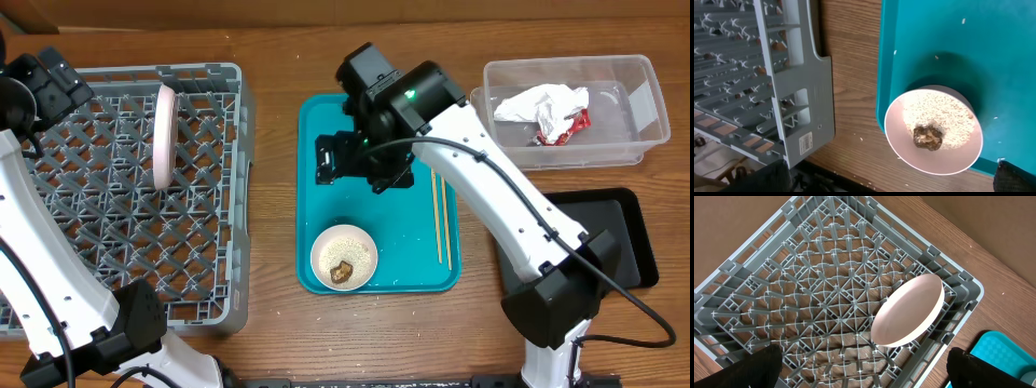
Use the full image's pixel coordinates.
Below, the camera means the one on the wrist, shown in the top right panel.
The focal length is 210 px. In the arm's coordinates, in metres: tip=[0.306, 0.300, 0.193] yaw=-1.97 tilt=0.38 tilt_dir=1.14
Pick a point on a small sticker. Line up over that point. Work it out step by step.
Small sticker: pixel (806, 144)
Going straight down, the gripper lands at: (952, 62)
Offset right in the picture ≈ -0.202 m
Offset up in the picture ≈ -0.144 m
Picture right, in the arm's axes = (cos(yaw), sin(yaw)) = (cos(-1.97), sin(-1.97)) = (-0.389, -0.921)
Picture up, in the arm's axes = (-sin(yaw), cos(yaw)) = (0.921, -0.389)
Move = offset right × picture right + offset up × picture up = -0.202 × (-0.389, -0.921) + (-0.144) × (0.921, -0.389) = (-0.054, 0.242) m
Goal = tip + move = (0.306, 0.300) + (-0.054, 0.242) = (0.252, 0.542) m
Distance to move = √((-0.054)² + 0.242²) = 0.248 m
Lined up already (within 0.02 m)? 0.248 ≥ 0.02, so no
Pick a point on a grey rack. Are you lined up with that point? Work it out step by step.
Grey rack: pixel (814, 81)
Going straight down, the gripper lands at: (952, 62)
Offset right in the picture ≈ -0.192 m
Offset up in the picture ≈ -0.043 m
Picture right, in the arm's axes = (cos(yaw), sin(yaw)) = (cos(-1.97), sin(-1.97)) = (-0.389, -0.921)
Picture up, in the arm's axes = (-sin(yaw), cos(yaw)) = (0.921, -0.389)
Move = offset right × picture right + offset up × picture up = -0.192 × (-0.389, -0.921) + (-0.043) × (0.921, -0.389) = (0.035, 0.194) m
Goal = tip + move = (0.306, 0.300) + (0.035, 0.194) = (0.341, 0.494) m
Distance to move = √(0.035² + 0.194²) = 0.197 m
Lined up (within 0.02 m)? 0.197 ≥ 0.02, so no
